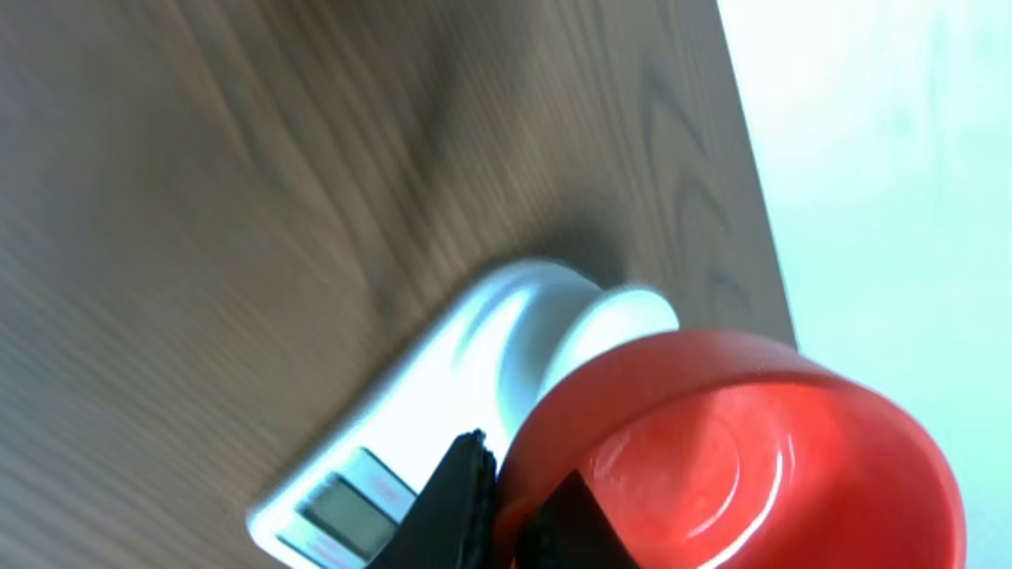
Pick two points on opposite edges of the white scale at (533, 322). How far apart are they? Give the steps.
True size: about 20.2 cm
Opposite edges: (263, 548), (599, 288)
Size in pixels = sqrt((599 - 263)^2 + (548 - 288)^2) = 425 px
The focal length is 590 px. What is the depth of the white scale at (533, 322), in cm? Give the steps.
Distance = focal length * true size / size in pixels = 590 * 20.2 / 425 = 28.0 cm
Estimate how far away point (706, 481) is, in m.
0.106
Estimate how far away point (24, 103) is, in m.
0.189
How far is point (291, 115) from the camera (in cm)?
24.8
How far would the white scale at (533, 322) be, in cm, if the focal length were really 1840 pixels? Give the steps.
Distance = focal length * true size / size in pixels = 1840 * 20.2 / 425 = 87.5 cm
